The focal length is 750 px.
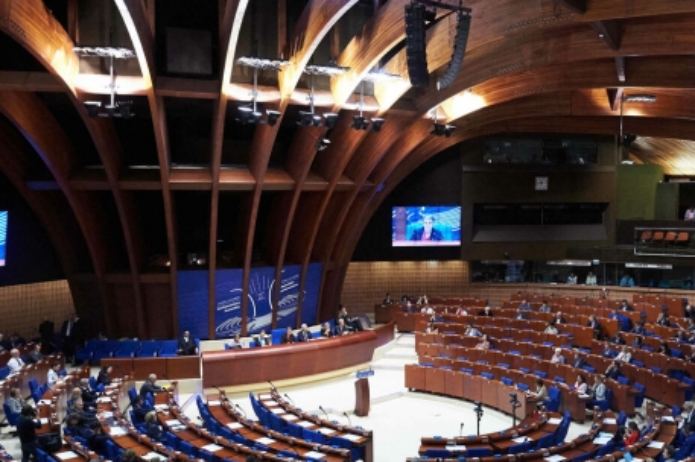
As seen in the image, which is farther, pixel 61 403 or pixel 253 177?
pixel 253 177

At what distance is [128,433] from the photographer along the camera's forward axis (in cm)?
1431

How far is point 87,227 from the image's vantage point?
2387 centimetres

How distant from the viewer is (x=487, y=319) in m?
26.8

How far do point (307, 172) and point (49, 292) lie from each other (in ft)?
32.5

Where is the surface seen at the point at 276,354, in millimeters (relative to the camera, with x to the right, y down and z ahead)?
(-2045, 3619, 22172)

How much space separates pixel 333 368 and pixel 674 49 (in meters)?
13.7

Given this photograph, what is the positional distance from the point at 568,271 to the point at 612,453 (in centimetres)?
2272

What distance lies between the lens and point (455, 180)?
3426cm

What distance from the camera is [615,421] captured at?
14.4 meters

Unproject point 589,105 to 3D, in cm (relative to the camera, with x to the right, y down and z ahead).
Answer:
(965, -502, 2904)

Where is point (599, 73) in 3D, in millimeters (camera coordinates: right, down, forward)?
(7820, -4886, 22518)

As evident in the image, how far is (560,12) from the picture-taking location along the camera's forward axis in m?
15.5

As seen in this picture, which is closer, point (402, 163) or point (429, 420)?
point (429, 420)

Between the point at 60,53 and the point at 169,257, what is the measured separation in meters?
8.54

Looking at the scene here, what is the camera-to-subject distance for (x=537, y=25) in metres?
16.2

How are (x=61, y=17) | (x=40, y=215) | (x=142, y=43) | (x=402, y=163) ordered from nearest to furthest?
(x=142, y=43), (x=61, y=17), (x=40, y=215), (x=402, y=163)

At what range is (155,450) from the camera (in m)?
13.4

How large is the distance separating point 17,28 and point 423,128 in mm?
15021

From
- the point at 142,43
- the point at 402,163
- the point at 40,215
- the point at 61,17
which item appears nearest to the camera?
the point at 142,43

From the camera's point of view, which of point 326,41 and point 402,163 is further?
point 402,163

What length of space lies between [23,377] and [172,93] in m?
8.00

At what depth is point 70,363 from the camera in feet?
80.3
